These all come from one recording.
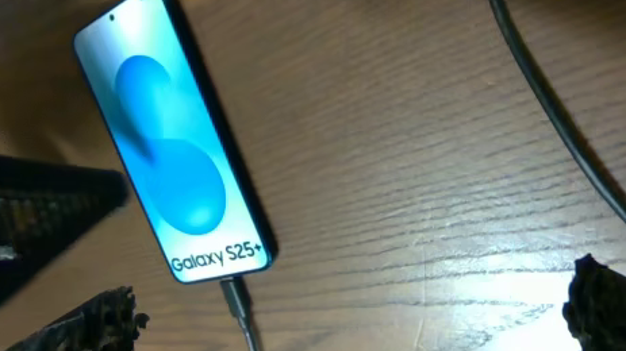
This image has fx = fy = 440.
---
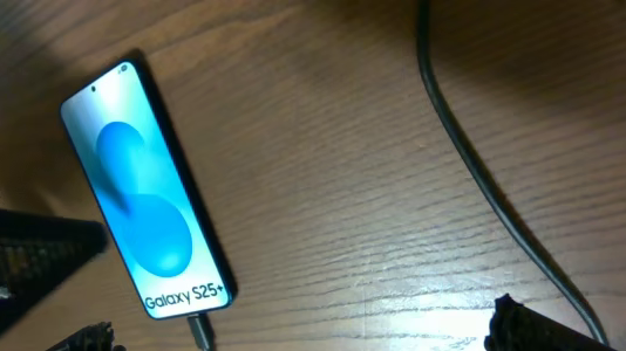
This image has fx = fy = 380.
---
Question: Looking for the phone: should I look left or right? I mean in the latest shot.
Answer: left

